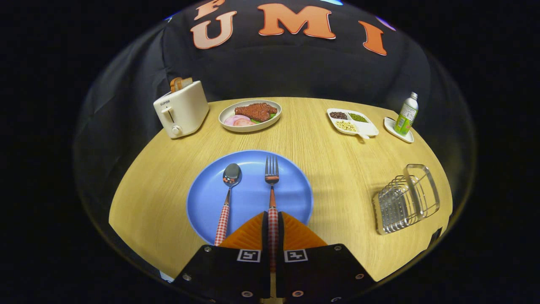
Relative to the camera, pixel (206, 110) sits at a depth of 44.9 cm.
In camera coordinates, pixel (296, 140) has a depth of 32.4 cm.
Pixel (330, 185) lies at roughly 22.1 cm from the camera.
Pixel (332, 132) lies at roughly 34.0 cm from the camera.
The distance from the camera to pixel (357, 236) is 14.3 cm.
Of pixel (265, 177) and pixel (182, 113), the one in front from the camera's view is pixel (265, 177).
